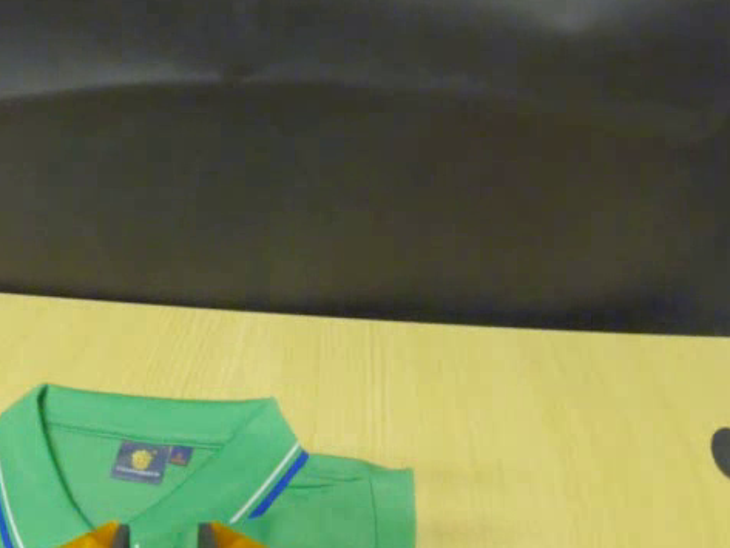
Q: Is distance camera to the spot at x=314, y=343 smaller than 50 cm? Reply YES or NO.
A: YES.
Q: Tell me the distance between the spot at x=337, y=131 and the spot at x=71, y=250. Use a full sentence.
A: Between the spot at x=337, y=131 and the spot at x=71, y=250, the distance is 21.3 cm.
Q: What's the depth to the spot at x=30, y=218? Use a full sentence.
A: Relative to the camera, the spot at x=30, y=218 sits at a depth of 28.7 cm.
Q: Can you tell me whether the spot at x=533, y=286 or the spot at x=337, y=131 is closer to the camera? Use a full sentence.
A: Of the spot at x=533, y=286 and the spot at x=337, y=131, the shallower in depth is the spot at x=337, y=131.
